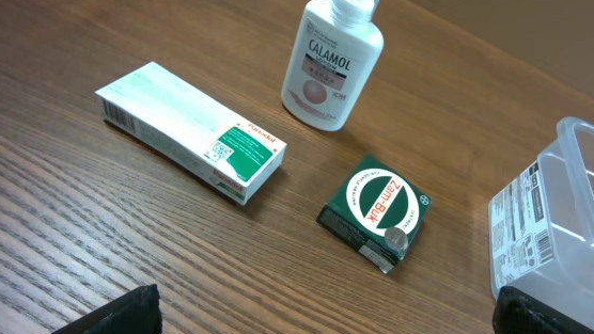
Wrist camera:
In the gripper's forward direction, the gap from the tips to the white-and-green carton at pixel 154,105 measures 0.159 meters.
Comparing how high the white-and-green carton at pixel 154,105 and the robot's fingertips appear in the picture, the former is higher.
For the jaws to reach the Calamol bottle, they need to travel 0.007 meters right, 0.054 meters up and 0.187 meters forward.
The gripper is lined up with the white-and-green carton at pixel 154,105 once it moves 0.118 meters left and 0.016 meters up.
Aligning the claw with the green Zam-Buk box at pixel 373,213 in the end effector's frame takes 0.030 meters right and 0.054 meters down.
